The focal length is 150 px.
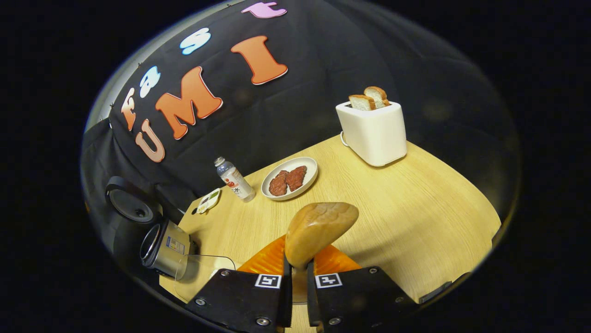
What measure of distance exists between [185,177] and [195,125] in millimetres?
418

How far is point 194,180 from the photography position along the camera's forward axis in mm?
779

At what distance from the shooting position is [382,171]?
0.34 m

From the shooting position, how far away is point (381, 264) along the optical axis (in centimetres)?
16.0

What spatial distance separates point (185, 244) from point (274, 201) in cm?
35.4

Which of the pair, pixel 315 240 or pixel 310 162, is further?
pixel 310 162

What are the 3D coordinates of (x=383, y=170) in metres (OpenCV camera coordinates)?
(0.225, 0.004, 0.337)

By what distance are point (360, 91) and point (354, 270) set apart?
72.5 cm

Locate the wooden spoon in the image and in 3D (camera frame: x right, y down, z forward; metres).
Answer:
[318,227], at (0.012, 0.036, 0.075)

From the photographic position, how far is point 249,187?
1.675 feet

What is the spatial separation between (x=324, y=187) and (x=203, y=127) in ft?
2.10

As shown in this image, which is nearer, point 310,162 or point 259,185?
point 310,162

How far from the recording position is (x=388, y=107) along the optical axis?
255mm

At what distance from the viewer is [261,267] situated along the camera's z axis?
7.9 centimetres

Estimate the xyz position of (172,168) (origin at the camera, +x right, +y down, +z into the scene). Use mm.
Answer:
(-811, -8, 712)

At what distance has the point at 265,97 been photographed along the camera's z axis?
55.9 cm

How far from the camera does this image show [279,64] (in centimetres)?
47.4

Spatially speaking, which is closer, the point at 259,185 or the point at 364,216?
the point at 364,216
